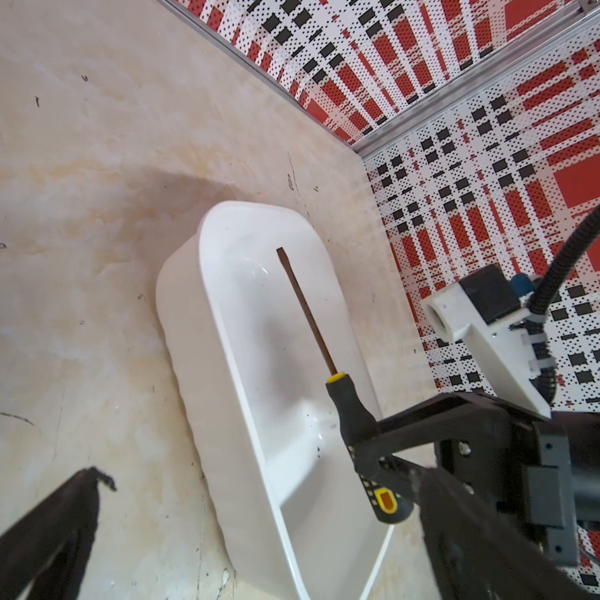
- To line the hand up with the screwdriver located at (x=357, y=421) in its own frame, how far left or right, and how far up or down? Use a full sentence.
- In the gripper's frame, pointing the fingers straight at the screwdriver located at (x=357, y=421) calls for a shift of 7.0 cm right and 8.5 cm down.
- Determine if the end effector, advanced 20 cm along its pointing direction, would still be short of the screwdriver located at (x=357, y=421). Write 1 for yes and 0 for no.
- 0
